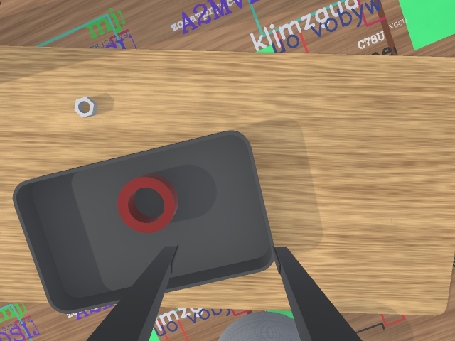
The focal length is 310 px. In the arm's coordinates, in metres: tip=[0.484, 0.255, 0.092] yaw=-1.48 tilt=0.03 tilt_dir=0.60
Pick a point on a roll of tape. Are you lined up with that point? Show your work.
Roll of tape: pixel (134, 212)
Spot straight below the gripper: (228, 193)
Gap right in the image ≈ -0.085 m
Gap up in the image ≈ -0.016 m
Image right, in the arm's axes = (cos(yaw), sin(yaw)) = (cos(-1.48), sin(-1.48)) = (0.091, -0.996)
Image up, in the arm's axes = (-sin(yaw), cos(yaw)) = (0.996, 0.091)
Move = gap right × image right + gap up × image up = -0.085 × (0.091, -0.996) + (-0.016) × (0.996, 0.091) = (-0.024, 0.083) m
Target = tip + move = (0.484, 0.255) + (-0.024, 0.083) = (0.460, 0.338) m
Length of the move = √((-0.024)² + 0.083²) = 0.086 m
Lined up (within 0.02 m)? 0.086 ≥ 0.02, so no
